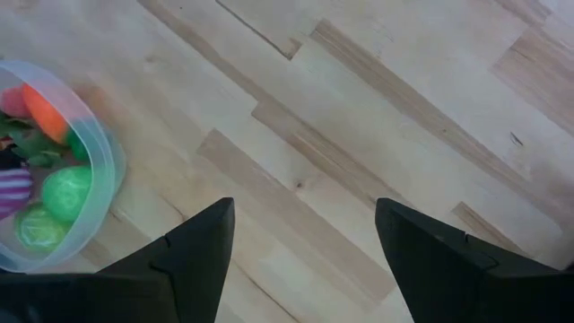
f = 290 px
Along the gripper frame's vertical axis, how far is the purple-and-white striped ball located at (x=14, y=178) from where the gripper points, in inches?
1.8 down
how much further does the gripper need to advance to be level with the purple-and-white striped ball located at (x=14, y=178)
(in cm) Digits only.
13.2
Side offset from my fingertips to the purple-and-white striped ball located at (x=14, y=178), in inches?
9.6 left
